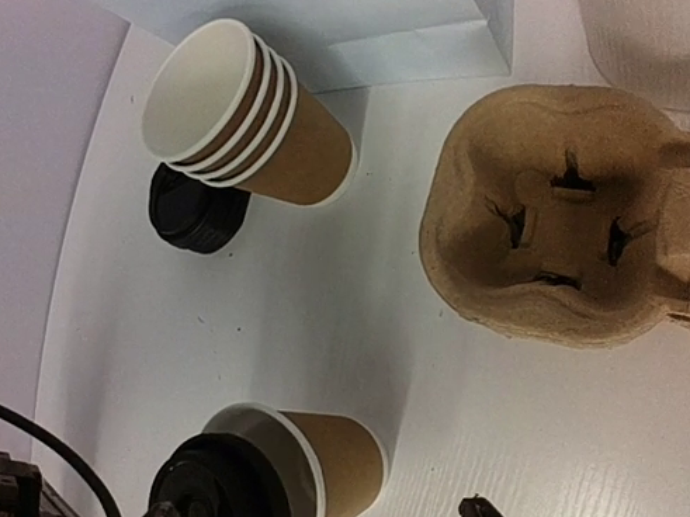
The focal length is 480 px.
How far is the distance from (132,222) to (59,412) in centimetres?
26.3

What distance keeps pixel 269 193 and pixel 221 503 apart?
185 millimetres

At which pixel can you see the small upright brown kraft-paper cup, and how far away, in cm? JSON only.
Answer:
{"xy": [340, 468], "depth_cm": 22.6}

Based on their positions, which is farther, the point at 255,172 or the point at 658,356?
the point at 255,172

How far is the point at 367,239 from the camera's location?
0.318 metres

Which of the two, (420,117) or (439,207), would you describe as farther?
(420,117)

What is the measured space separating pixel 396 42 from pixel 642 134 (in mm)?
166

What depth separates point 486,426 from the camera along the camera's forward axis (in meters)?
0.250

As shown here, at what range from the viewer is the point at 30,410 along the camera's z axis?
53.6cm

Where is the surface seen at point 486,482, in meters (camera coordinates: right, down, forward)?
(0.080, 0.124, 0.242)

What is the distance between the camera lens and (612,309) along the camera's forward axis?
153 mm

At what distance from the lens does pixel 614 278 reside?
184 millimetres

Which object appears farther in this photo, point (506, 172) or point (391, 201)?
point (391, 201)

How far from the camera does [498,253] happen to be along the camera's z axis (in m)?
0.209

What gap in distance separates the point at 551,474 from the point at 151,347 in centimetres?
35.3

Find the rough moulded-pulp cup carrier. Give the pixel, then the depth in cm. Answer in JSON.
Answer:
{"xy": [572, 215], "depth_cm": 20.4}

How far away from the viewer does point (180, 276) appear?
41.6 centimetres

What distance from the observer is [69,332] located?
20.43 inches

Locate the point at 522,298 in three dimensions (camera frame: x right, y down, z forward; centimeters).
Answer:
(6.4, 1.4, 16.7)
